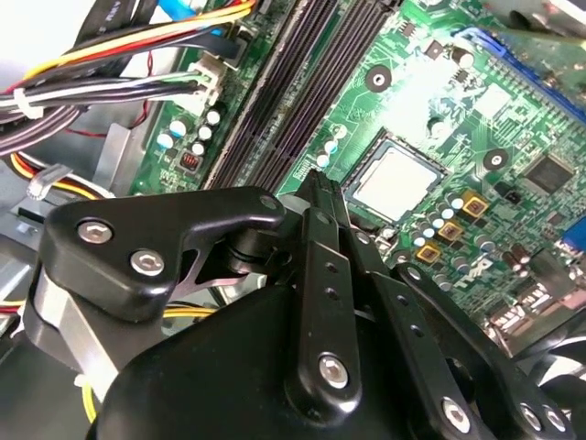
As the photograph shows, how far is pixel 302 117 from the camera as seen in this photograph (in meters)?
0.171

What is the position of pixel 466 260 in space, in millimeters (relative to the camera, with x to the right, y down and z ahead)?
(105, 26, 217)

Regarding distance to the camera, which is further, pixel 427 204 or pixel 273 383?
pixel 427 204

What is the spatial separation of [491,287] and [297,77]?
0.585 ft

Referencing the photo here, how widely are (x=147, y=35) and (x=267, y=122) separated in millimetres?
70

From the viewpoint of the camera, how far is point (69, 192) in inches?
6.86

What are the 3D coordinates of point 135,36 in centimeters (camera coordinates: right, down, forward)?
(-4.8, -5.5, 11.0)

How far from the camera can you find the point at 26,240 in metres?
0.211

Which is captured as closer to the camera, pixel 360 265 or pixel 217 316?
pixel 217 316

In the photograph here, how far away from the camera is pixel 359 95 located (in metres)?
0.170

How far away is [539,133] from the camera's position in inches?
6.93

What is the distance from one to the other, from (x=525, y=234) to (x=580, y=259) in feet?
0.122

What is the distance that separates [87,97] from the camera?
0.384ft

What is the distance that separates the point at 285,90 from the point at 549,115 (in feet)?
0.416

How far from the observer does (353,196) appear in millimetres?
193

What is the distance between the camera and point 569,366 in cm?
17.3

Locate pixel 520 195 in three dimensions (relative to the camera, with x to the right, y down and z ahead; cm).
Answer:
(11.6, -1.1, 18.3)

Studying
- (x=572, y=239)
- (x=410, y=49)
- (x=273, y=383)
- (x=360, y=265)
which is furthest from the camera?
(x=572, y=239)

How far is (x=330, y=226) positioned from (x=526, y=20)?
92 millimetres

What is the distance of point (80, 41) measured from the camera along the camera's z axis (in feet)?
0.365

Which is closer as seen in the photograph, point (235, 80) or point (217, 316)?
point (217, 316)

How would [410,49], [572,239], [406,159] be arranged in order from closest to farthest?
[410,49], [406,159], [572,239]

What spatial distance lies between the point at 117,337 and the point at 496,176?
191 mm
